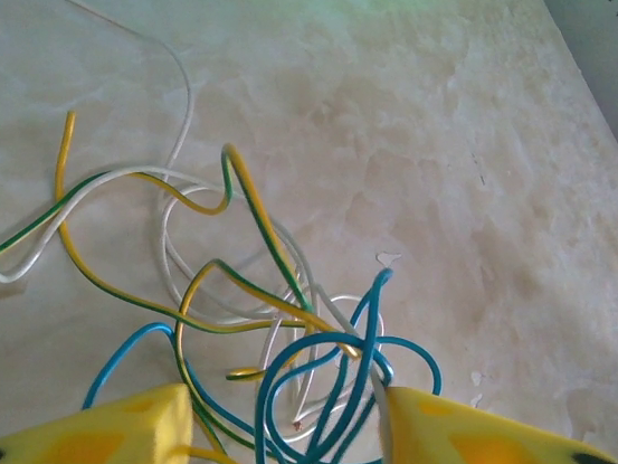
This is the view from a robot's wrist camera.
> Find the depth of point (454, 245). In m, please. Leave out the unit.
0.227
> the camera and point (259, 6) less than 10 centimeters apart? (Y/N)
N.
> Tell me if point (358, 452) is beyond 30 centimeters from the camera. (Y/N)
N.
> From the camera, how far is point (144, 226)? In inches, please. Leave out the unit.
5.0
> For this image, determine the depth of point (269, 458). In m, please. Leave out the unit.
0.124
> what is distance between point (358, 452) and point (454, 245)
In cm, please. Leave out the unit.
11.9
